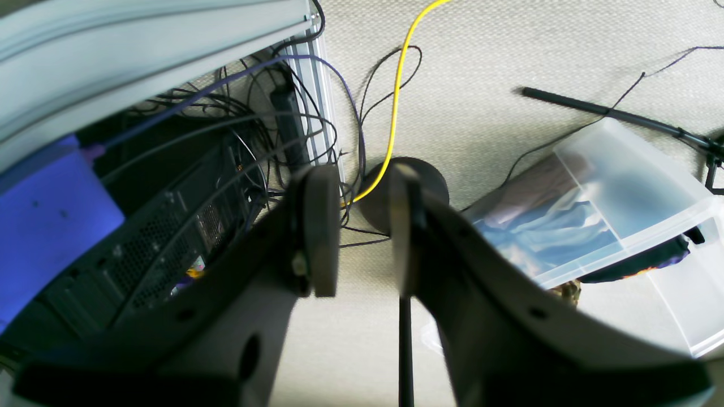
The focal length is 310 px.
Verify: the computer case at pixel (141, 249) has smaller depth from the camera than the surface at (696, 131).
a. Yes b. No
a.
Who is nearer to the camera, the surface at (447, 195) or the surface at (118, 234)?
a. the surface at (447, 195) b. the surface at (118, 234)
b.
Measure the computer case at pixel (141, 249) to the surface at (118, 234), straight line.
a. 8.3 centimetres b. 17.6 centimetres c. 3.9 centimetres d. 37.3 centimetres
c.
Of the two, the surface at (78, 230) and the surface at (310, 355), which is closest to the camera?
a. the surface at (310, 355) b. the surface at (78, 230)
b.
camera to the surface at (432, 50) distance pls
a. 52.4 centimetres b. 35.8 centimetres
a.
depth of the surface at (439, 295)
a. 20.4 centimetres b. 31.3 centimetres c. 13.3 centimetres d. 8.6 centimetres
d.
